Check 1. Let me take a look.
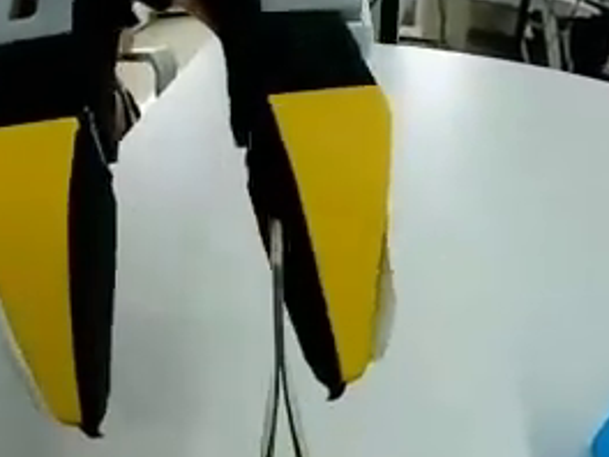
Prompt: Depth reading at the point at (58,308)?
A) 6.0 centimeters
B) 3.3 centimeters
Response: A

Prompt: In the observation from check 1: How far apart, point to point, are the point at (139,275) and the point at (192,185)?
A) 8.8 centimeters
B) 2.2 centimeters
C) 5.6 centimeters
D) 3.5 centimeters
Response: A

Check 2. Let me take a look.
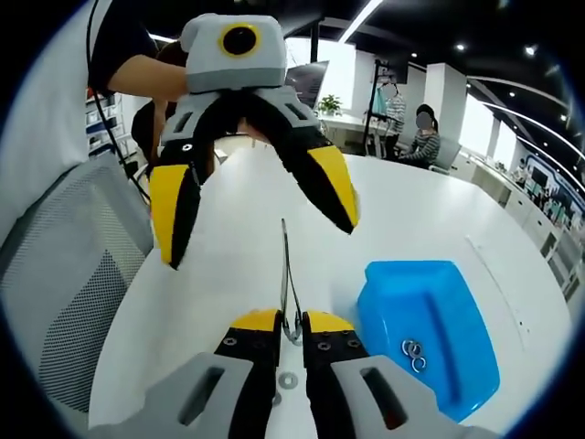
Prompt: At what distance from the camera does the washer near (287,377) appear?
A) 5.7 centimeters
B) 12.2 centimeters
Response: B

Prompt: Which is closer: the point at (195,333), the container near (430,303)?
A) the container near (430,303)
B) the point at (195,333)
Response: B

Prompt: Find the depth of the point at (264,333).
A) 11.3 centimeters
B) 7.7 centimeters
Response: B

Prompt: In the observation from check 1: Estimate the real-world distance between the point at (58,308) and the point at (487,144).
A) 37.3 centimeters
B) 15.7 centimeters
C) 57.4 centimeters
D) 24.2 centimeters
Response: A

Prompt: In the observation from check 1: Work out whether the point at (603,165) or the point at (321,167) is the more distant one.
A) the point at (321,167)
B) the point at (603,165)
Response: B

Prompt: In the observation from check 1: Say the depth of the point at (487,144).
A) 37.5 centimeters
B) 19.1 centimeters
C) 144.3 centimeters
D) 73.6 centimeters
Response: A

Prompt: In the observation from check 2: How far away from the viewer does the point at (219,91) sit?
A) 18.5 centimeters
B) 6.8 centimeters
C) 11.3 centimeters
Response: C

